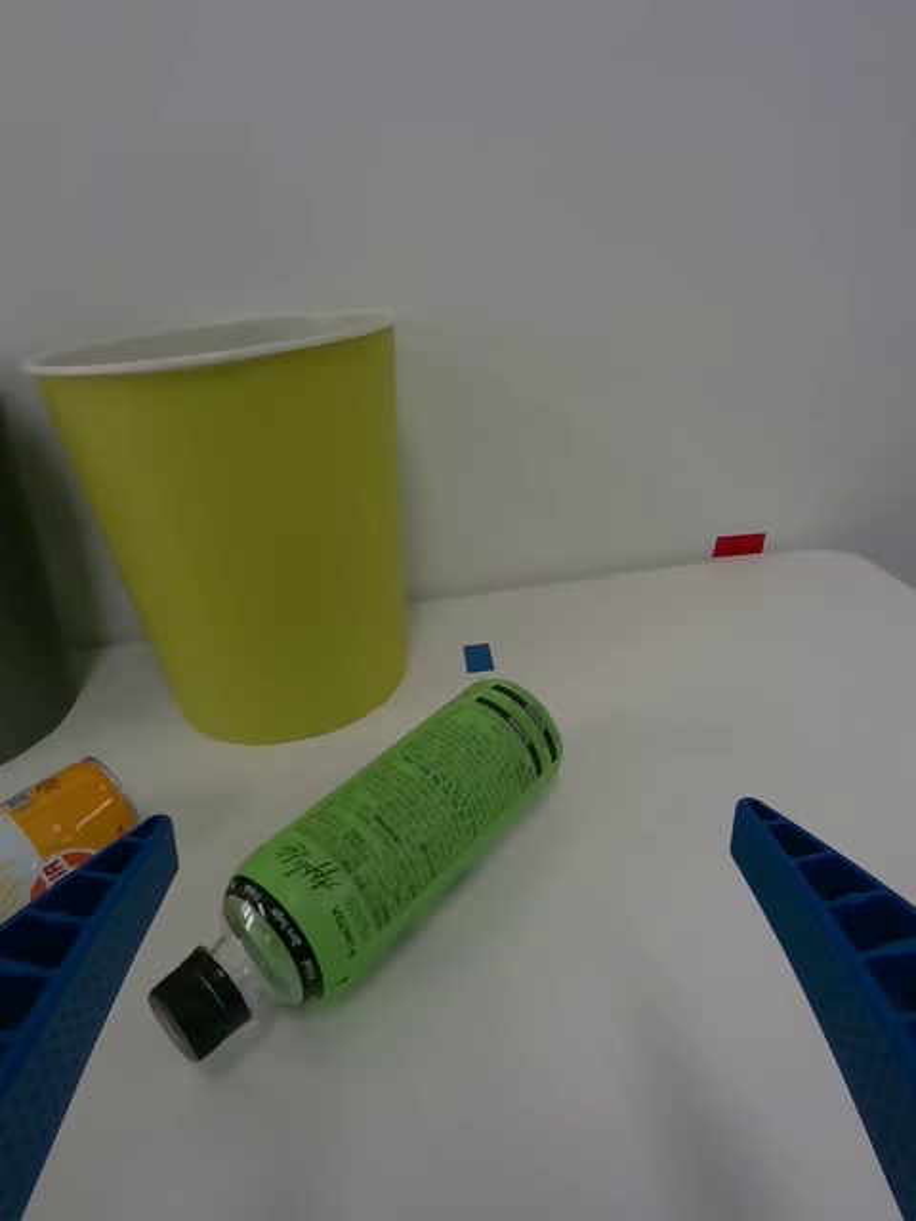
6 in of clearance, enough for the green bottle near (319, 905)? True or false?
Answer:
true
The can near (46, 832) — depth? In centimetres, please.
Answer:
Close to 33.7 cm.
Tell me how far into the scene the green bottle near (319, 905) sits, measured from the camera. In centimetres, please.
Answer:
About 27.1 cm from the camera.
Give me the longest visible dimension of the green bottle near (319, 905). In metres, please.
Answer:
Approximately 0.204 m.
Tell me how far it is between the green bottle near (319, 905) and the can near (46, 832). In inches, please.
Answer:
Best guess: 6.0 in.
